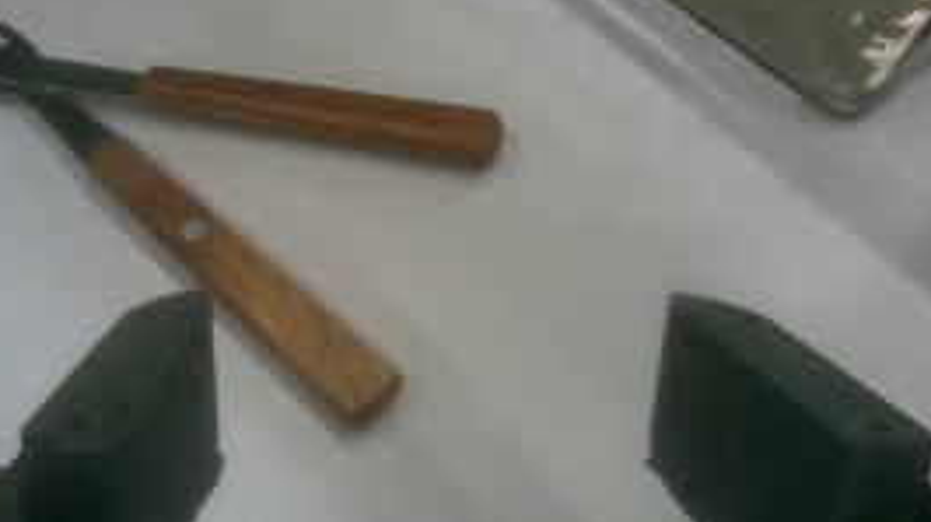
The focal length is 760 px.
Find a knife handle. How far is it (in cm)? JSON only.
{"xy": [446, 134], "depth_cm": 19.2}
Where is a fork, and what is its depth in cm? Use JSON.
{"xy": [309, 338], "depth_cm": 16.8}
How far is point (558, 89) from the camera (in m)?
0.212
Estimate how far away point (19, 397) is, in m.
0.175
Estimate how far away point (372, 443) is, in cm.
16.7
